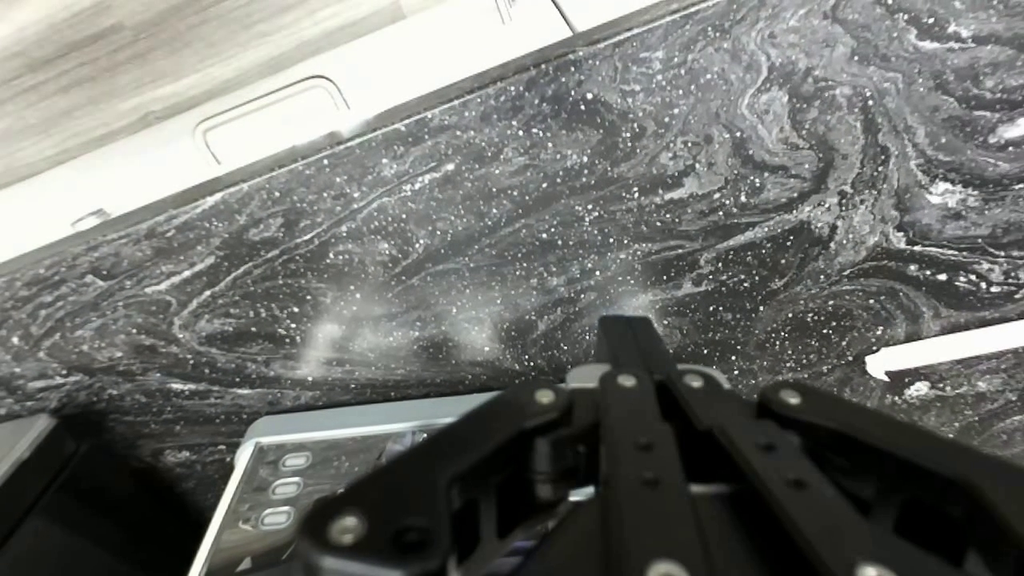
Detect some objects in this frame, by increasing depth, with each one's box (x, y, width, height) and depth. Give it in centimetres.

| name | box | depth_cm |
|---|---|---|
| white cabinet | [0, 0, 571, 262] | 25.5 |
| white plastic utensil | [865, 320, 159, 62] | 33.4 |

